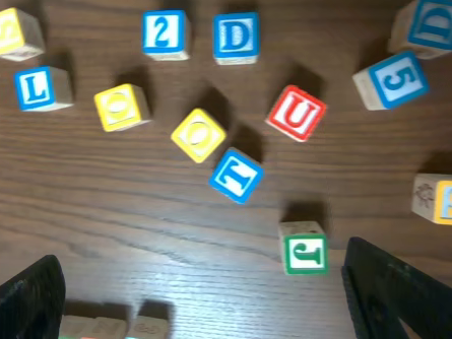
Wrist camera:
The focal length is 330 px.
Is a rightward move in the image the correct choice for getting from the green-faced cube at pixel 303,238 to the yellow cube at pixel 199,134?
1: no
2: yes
1
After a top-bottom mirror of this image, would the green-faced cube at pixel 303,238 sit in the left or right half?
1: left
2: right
2
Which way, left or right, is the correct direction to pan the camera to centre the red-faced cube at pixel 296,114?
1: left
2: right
2
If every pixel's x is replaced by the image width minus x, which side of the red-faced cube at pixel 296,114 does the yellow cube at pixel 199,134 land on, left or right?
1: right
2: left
1
